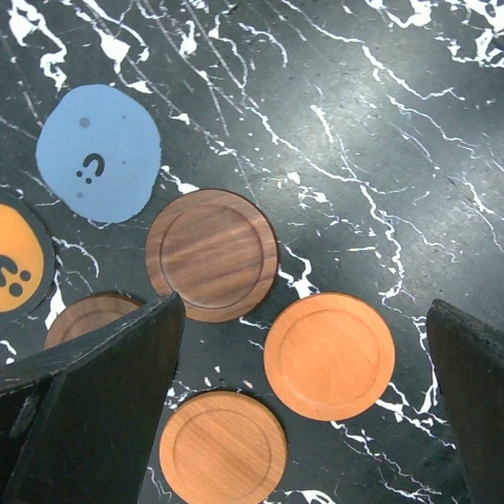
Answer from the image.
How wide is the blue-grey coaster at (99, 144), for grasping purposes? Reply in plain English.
Width-wise, the blue-grey coaster at (99, 144) comes in at 0.081 meters.
